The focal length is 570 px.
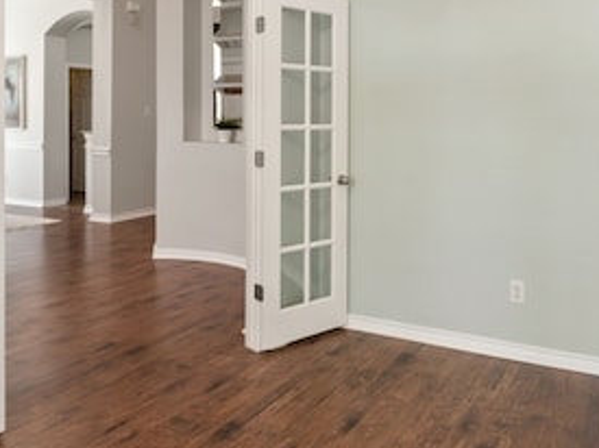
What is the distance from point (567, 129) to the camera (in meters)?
2.97

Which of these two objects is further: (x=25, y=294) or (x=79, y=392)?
(x=25, y=294)

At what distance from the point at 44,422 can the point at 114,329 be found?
3.89ft

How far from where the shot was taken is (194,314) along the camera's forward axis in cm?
442

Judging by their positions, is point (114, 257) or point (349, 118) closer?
point (349, 118)

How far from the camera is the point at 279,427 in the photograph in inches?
112

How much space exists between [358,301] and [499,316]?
96cm

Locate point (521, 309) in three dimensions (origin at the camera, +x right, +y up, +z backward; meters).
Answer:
(1.31, -0.49, -3.31)

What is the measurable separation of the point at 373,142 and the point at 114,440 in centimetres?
212

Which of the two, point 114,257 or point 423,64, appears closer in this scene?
point 423,64

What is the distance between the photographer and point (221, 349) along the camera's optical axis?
148 inches

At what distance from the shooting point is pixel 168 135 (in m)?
6.08

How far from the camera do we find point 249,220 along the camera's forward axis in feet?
11.8

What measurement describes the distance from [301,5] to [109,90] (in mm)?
4908

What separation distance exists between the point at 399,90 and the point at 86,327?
260cm

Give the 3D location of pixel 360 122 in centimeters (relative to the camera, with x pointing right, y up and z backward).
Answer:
(42, 69, -374)

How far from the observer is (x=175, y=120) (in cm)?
605

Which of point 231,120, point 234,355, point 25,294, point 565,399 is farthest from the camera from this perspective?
point 231,120

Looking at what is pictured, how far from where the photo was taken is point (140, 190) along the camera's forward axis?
8345mm

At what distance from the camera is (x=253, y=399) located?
122 inches

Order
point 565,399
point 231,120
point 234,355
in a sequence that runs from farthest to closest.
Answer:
point 231,120 > point 234,355 > point 565,399

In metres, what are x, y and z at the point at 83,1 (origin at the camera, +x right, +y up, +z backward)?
(-3.11, 3.32, -8.52)

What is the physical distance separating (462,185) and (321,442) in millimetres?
1623
